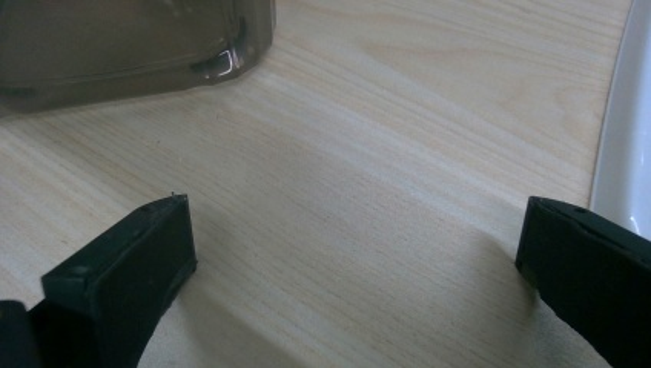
Q1. Does the surface at x=519, y=77 appear closer to the camera than the surface at x=154, y=302 in this picture? (yes/no)
A1. no

Q2. Pick the nearer of the surface at x=467, y=305 and the surface at x=492, y=158. Use a full sentence.
A2. Comparing the surface at x=467, y=305 and the surface at x=492, y=158, the smaller distance from the camera belongs to the surface at x=467, y=305.

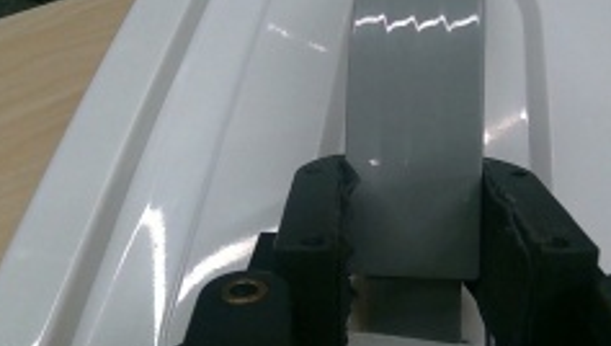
Q3. Does the surface at x=418, y=63 appear closer to the camera than the surface at x=27, y=112 in this picture? (yes/no)
A3. yes

Q4. Pick the nearer of the surface at x=411, y=264 and the surface at x=261, y=287. Use a full sentence.
A4. Comparing the surface at x=411, y=264 and the surface at x=261, y=287, the smaller distance from the camera belongs to the surface at x=261, y=287.

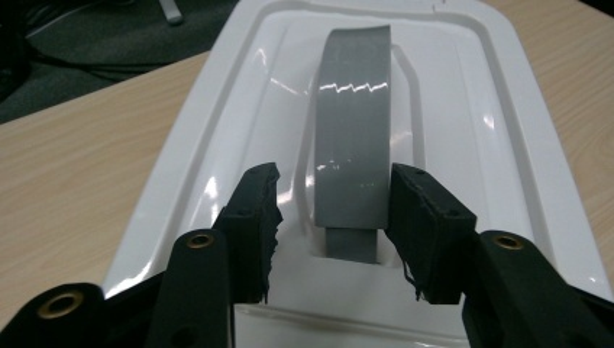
Q5. Does the surface at x=438, y=195 appear closer to the camera than the surface at x=133, y=187 in this picture? (yes/no)
A5. yes

Q6. Pick the nearer of the surface at x=84, y=123 and the surface at x=133, y=48. Use a full sentence.
A6. Comparing the surface at x=84, y=123 and the surface at x=133, y=48, the smaller distance from the camera belongs to the surface at x=84, y=123.

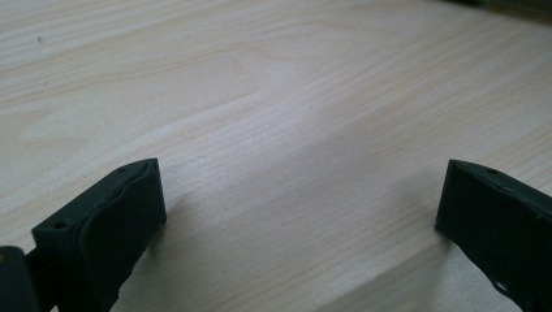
Q7. Does the surface at x=132, y=198 appear closer to the camera than the surface at x=488, y=69 in this picture? (yes/no)
A7. yes

Q8. Pick the nearer of the surface at x=189, y=82 and the surface at x=487, y=259. Use a full sentence.
A8. Comparing the surface at x=189, y=82 and the surface at x=487, y=259, the smaller distance from the camera belongs to the surface at x=487, y=259.

